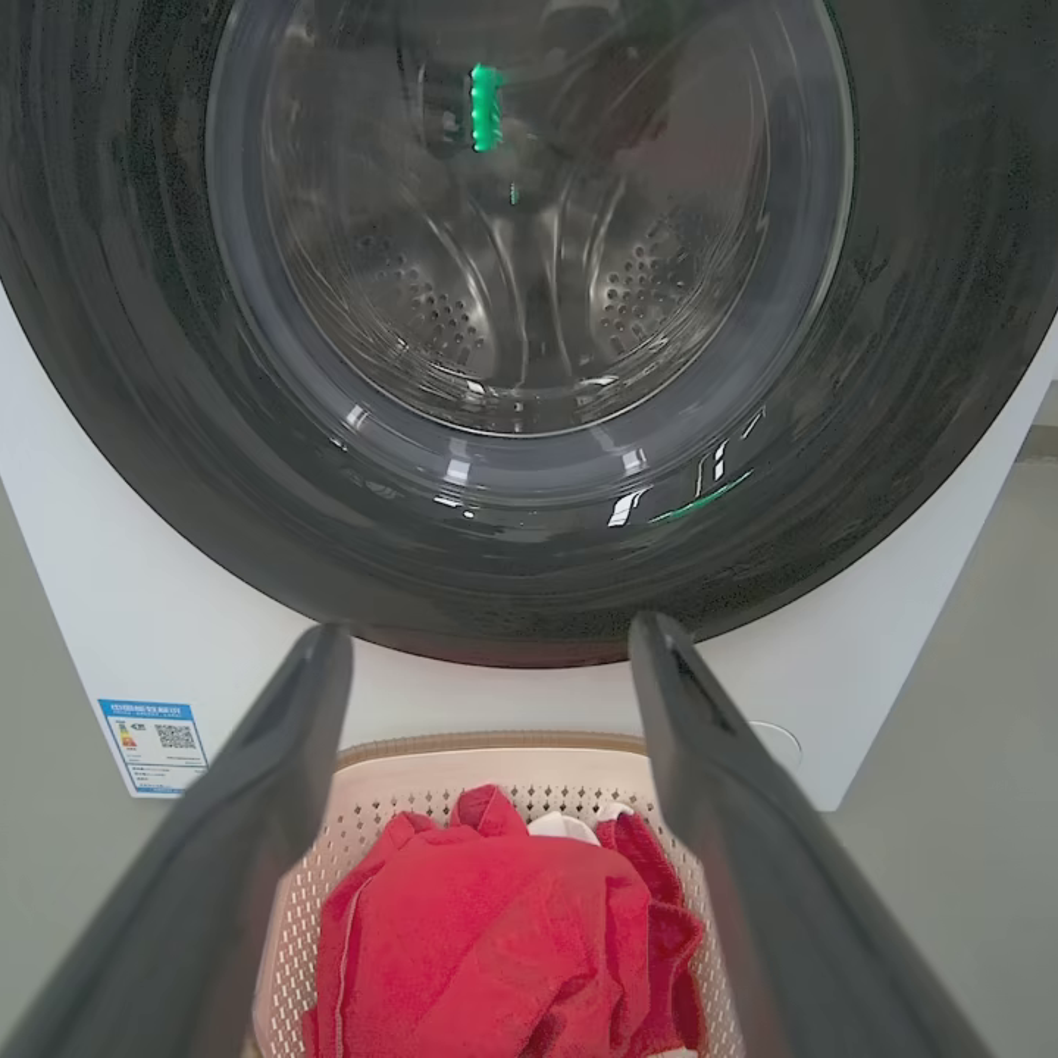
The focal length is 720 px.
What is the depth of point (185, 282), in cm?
32.6
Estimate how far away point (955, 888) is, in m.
0.523
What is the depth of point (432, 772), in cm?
47.1
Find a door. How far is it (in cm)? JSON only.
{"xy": [970, 294], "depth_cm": 30.3}
